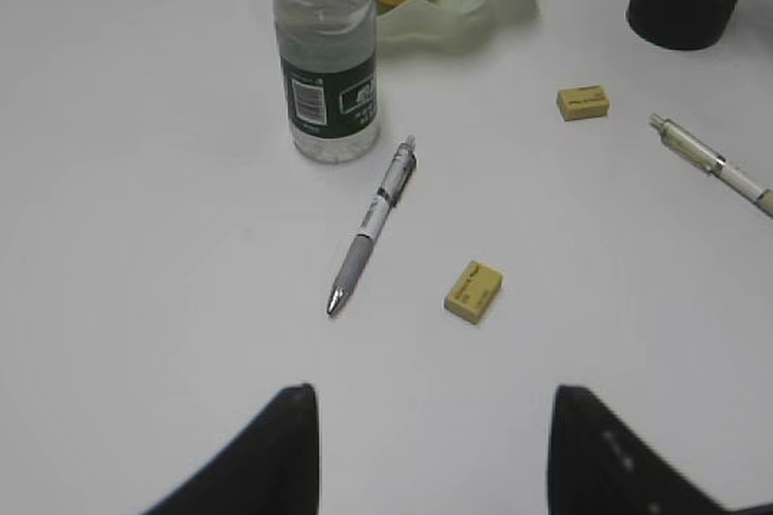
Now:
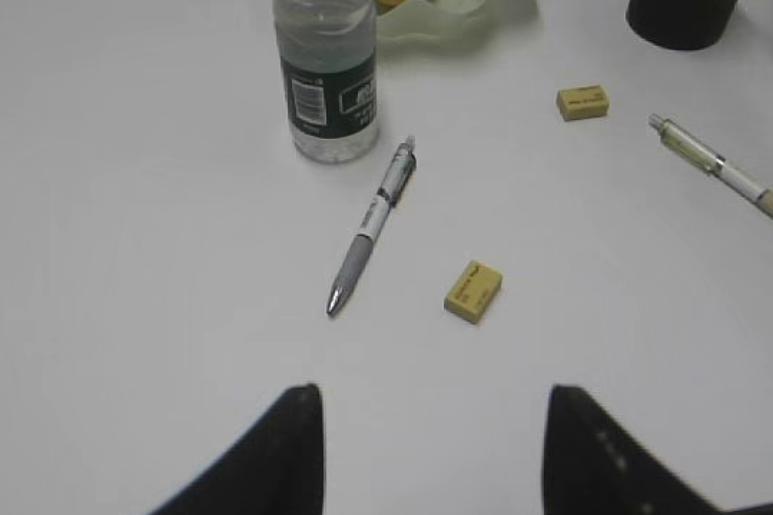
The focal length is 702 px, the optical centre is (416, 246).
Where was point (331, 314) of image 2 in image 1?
[331, 314]
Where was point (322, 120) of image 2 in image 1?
[322, 120]
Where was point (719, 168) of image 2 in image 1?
[719, 168]
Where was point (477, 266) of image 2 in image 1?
[477, 266]
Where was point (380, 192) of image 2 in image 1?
[380, 192]
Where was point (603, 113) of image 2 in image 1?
[603, 113]
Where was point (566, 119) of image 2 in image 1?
[566, 119]
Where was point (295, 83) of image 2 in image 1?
[295, 83]
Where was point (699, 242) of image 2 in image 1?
[699, 242]
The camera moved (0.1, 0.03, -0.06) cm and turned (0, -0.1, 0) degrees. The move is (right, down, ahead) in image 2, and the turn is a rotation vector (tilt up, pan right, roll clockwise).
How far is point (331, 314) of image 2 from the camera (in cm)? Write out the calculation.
Same point in image 1: (331, 314)
Lens distortion: small
With the camera's turn undone = (331, 314) rotated by (0, 0.1, 0) degrees = (332, 314)
Parallax in x = 332 − 331 = 1 px, too small to triangulate
Estimated depth ≈ 39.9 cm
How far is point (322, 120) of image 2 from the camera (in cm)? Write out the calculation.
Same point in image 1: (322, 120)
Lens distortion: small
With the camera's turn undone = (322, 120) rotated by (0, 0.1, 0) degrees = (323, 120)
Parallax in x = 323 − 322 = 1 px, too small to triangulate
Estimated depth ≈ 43.9 cm
